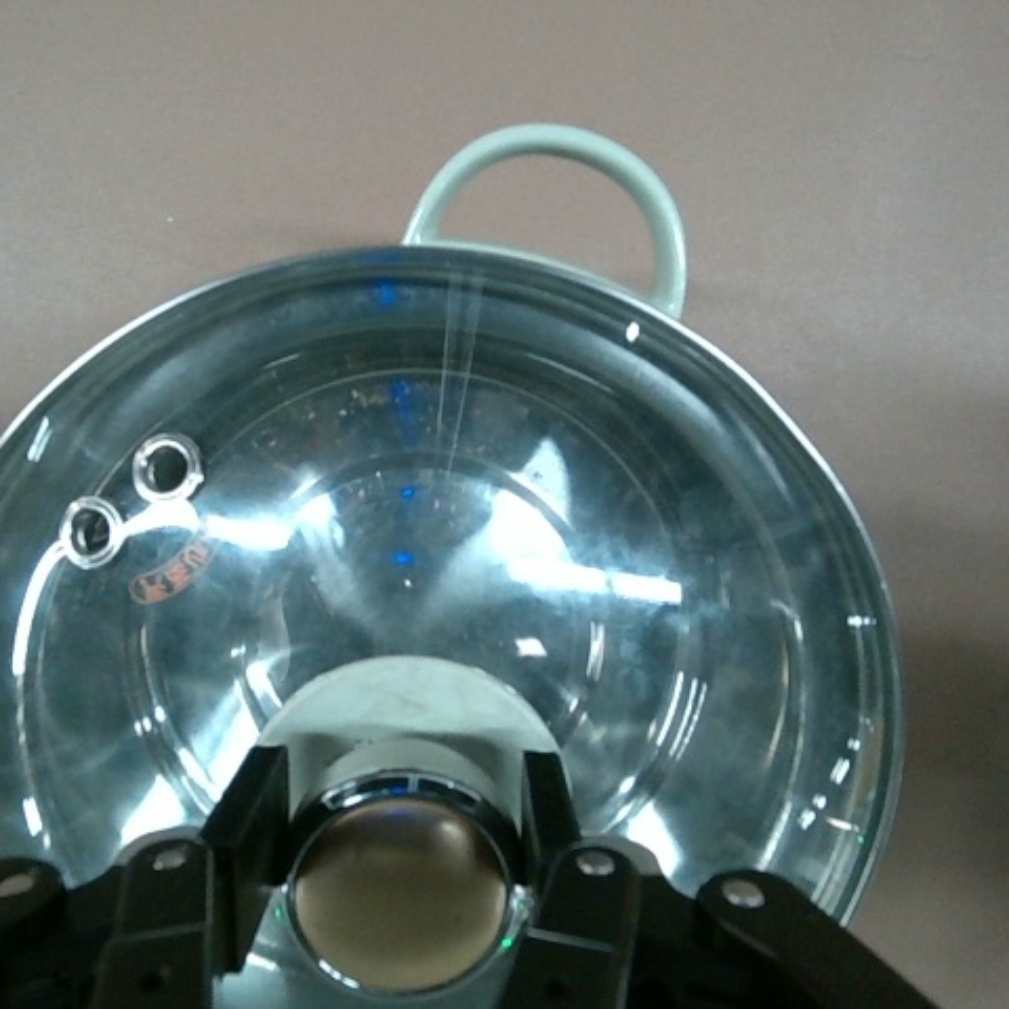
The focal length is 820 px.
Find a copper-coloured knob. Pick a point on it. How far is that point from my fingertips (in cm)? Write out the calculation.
Where the fingertips would meet: pixel (403, 821), depth ≈ 16.4 cm
Copper-coloured knob: pixel (404, 883), depth ≈ 13.8 cm
Forward = object depth − fingertip depth = 13.8 − 16.4 = -2.6 cm
Right of the fingertips ≈ 0.2 cm
Down from the fingertips ≈ 0.1 cm
Straight-line distance = √(forward² + right² + down²) = √((-2.6)² + 0.2² + 0.1²) = 2.6 cm
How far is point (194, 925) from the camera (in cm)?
9.5
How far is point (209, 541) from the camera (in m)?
0.210
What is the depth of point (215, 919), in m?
0.101
